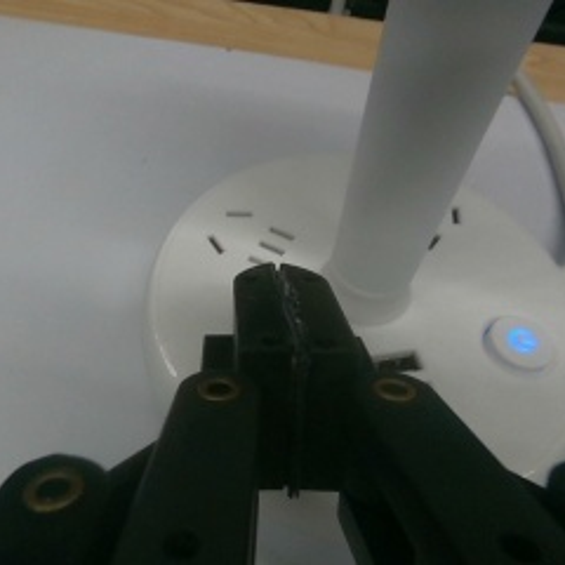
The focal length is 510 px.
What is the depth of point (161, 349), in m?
0.127
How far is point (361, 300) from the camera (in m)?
0.128
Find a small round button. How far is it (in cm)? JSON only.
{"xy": [519, 342], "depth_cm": 12.6}
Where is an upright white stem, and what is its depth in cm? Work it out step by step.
Position in the image: (436, 130)
Endpoints: (366, 113), (470, 163)
Apparent span = sqrt((470 - 366)**2 + (163 - 113)**2) = 115 px
Physical span ~ 2.1 cm
Depth = focal length * physical span / apparent span = 510 * 2.1 / 115 = 9.3 cm
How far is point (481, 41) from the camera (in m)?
0.075
